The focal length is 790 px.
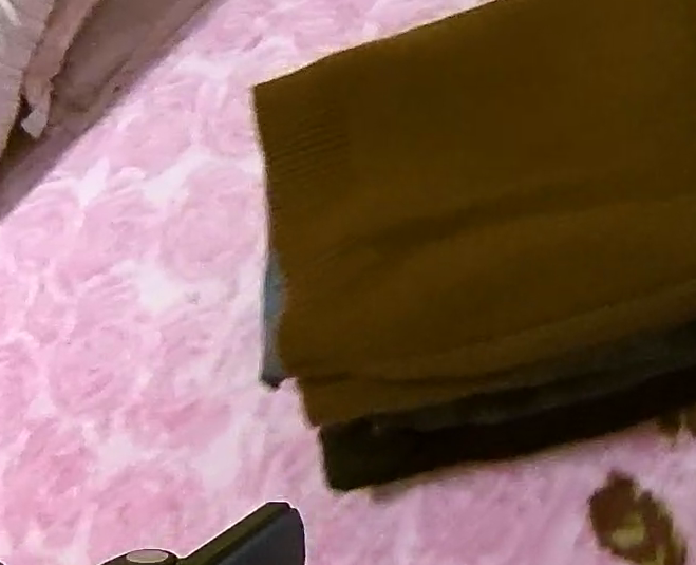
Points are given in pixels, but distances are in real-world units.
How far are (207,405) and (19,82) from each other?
47.9 centimetres

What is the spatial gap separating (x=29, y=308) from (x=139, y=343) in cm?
18.9

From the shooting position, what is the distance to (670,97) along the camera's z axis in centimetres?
33.5

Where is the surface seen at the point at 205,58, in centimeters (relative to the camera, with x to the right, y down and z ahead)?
(-16.0, -23.8, 82.0)

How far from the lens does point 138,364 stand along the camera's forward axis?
0.627 metres

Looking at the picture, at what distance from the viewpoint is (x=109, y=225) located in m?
0.749

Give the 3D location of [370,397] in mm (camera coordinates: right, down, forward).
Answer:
(10, 55, 378)

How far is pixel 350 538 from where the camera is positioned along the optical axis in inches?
17.72

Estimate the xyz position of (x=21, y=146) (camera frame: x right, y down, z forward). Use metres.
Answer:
(-0.409, -0.167, 0.910)

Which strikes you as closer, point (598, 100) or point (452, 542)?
point (598, 100)

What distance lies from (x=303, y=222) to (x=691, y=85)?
0.200 m

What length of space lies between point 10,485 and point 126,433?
0.488 ft

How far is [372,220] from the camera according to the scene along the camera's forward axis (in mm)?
377

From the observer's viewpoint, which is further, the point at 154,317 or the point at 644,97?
the point at 154,317

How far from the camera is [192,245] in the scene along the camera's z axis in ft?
2.198

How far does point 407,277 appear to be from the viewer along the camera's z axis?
360 millimetres

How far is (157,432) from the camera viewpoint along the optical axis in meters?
0.578

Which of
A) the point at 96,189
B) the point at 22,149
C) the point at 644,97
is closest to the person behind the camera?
the point at 644,97

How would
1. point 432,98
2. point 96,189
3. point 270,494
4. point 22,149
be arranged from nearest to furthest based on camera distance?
point 432,98 → point 270,494 → point 96,189 → point 22,149

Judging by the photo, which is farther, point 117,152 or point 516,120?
point 117,152

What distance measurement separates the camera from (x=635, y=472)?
0.383 meters

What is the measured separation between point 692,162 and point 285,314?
20.2cm

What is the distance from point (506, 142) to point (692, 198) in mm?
93
